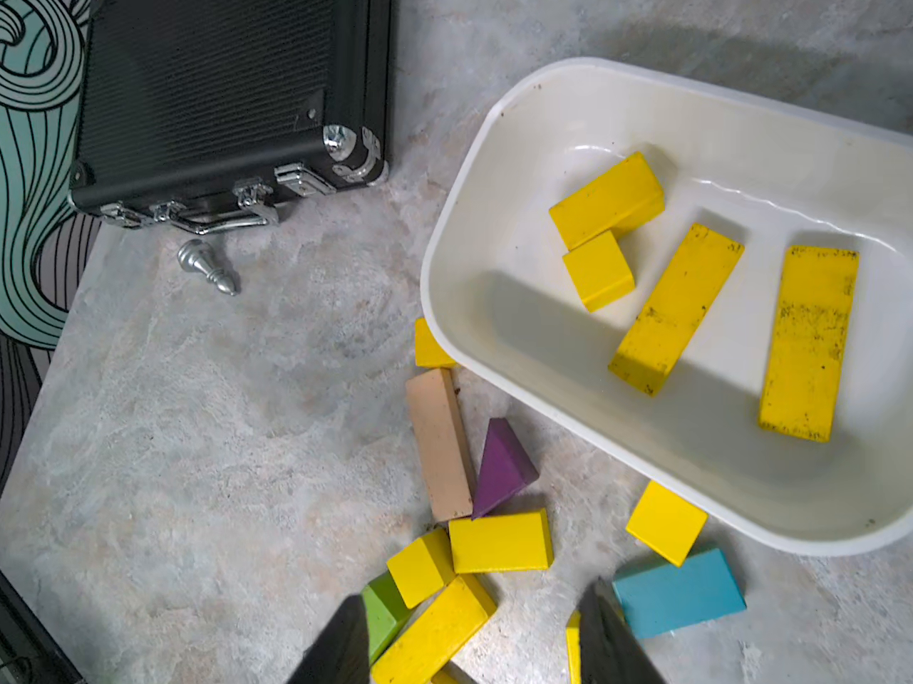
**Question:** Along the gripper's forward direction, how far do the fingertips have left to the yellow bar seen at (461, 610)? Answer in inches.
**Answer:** 5.3 in

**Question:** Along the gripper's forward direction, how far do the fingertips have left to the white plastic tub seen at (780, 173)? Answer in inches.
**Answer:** 7.7 in

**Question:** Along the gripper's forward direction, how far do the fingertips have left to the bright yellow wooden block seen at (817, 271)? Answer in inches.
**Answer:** 6.8 in

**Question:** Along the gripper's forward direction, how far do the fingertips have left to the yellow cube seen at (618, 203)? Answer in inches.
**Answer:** 8.5 in

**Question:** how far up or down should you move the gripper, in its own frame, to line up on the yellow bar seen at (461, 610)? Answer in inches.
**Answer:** Down by 7.0 in

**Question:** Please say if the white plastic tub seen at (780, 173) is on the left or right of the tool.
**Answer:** Right

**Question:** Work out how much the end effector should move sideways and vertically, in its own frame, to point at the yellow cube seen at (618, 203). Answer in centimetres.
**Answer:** Right by 8.7 cm / up by 3.4 cm

